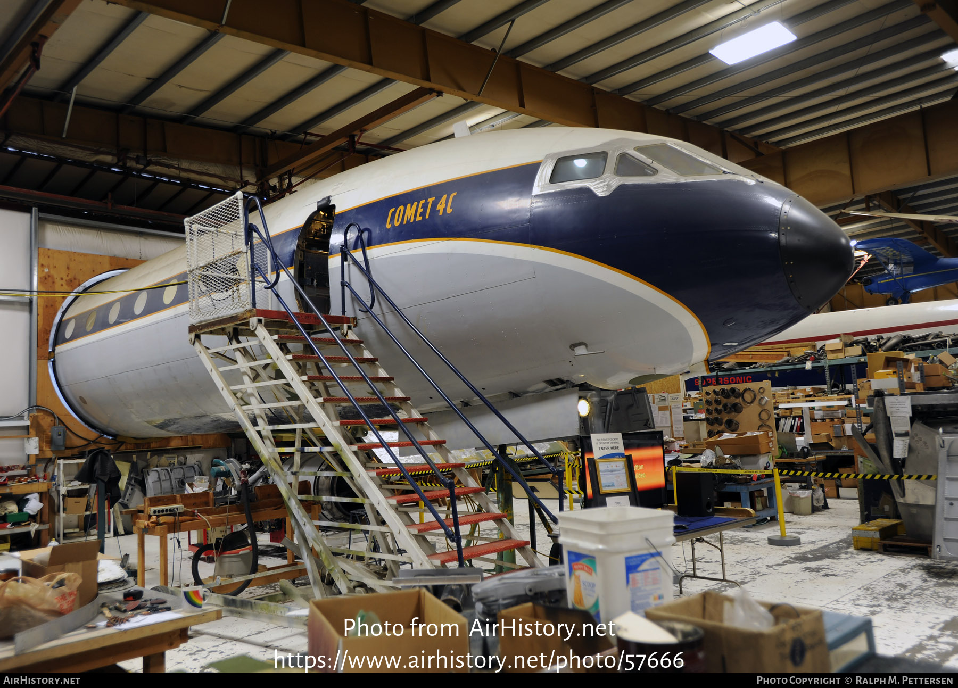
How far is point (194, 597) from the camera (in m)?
3.578
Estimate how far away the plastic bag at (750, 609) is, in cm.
232.0
